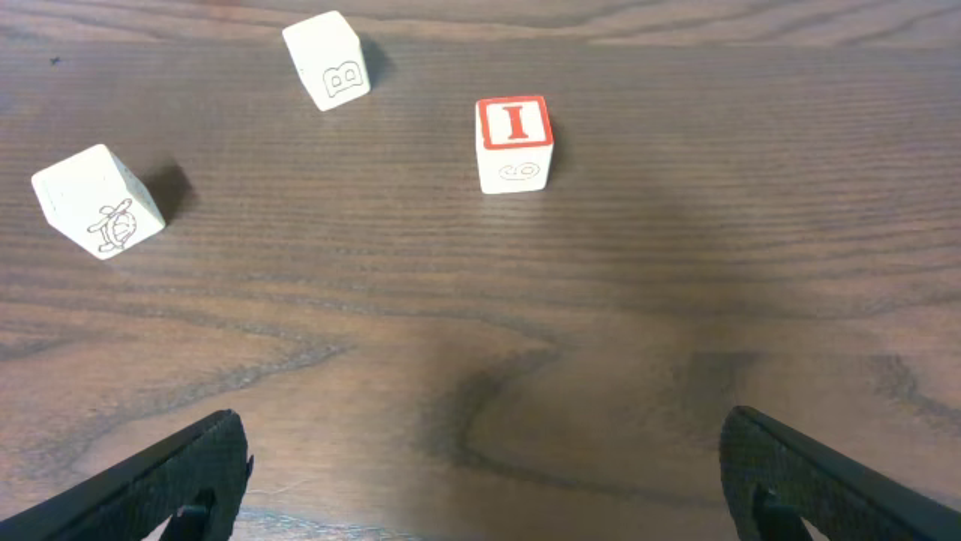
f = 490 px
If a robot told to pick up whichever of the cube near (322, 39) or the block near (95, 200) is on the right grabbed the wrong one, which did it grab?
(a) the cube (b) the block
b
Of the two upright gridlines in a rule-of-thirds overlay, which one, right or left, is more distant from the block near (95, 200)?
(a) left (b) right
b
